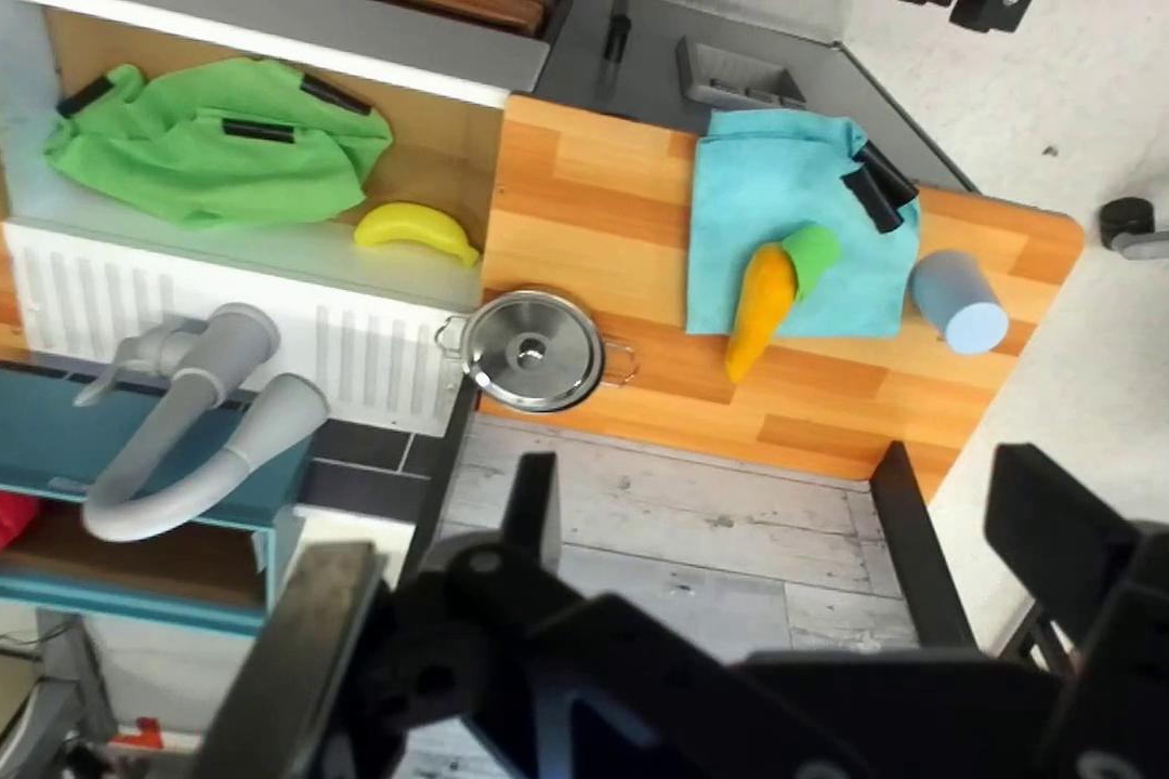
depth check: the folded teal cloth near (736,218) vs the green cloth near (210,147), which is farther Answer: Probably the green cloth.
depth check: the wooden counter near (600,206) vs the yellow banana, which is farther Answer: Probably the yellow banana.
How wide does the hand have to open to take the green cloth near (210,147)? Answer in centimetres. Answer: Around 11.8 cm, I'd say.
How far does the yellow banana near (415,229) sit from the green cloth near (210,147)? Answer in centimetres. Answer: I'd say 16.1 cm.
